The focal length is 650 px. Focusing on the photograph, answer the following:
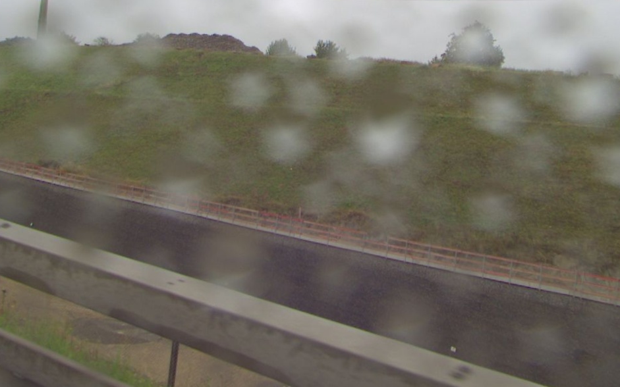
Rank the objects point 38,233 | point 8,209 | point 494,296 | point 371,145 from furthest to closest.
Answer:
point 8,209
point 38,233
point 371,145
point 494,296

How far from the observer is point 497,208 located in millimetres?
47256

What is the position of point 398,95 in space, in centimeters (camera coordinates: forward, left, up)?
(6917, -951, 1017)

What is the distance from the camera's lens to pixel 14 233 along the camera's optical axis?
68.3m

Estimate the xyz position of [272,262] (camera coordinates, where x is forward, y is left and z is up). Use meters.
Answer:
(50.45, 2.88, -5.05)

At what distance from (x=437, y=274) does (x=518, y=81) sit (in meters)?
30.0

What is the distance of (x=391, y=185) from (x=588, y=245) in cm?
1640

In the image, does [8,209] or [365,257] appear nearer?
[365,257]

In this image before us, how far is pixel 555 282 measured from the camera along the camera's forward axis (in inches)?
1637

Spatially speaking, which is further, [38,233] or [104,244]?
[38,233]

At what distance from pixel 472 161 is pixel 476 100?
43.7ft

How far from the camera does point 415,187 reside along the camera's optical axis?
51.8 meters

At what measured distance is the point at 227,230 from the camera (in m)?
53.8

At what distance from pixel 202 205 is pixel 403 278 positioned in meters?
19.6

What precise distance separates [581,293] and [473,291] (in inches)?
254

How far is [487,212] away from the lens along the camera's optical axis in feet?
154

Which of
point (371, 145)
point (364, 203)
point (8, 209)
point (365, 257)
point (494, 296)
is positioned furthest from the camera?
point (8, 209)

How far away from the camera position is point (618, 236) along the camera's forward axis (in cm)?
4189

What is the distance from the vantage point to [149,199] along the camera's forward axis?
59639 mm

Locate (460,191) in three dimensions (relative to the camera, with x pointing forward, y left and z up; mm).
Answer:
(49984, -11549, 187)

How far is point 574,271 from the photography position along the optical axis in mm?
37744

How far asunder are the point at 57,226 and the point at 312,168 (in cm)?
2829
